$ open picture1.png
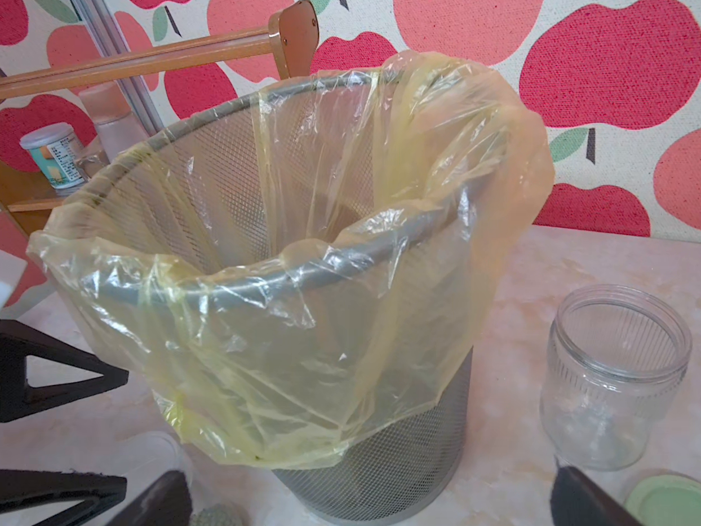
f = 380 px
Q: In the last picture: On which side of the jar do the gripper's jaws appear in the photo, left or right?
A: left
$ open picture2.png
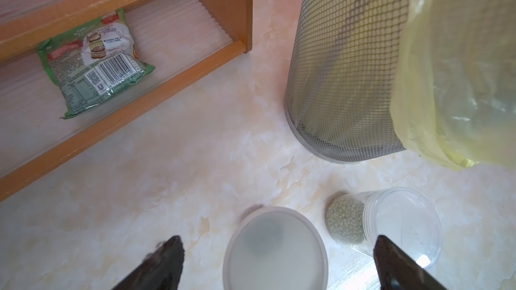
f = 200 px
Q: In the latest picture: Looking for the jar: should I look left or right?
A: right
